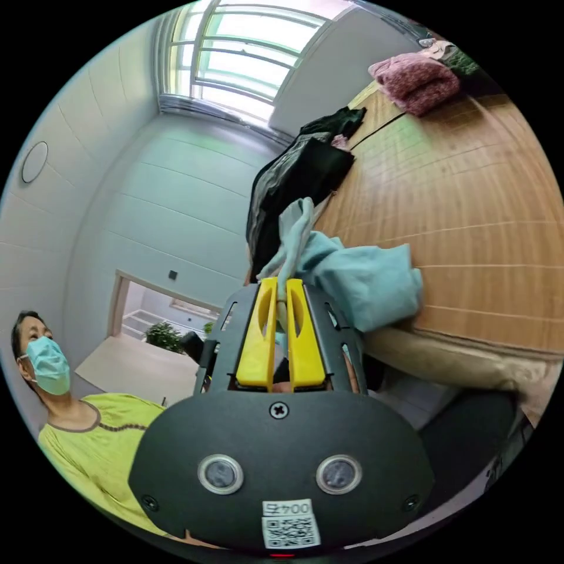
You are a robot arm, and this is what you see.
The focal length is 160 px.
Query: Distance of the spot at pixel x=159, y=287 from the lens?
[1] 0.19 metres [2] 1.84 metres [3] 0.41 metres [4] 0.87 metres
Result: 2
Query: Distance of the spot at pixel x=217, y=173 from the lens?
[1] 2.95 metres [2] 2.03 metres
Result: 2
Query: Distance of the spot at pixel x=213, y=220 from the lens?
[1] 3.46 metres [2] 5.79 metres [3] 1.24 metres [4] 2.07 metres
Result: 4
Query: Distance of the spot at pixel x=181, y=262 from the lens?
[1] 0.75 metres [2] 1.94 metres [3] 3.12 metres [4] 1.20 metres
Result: 2
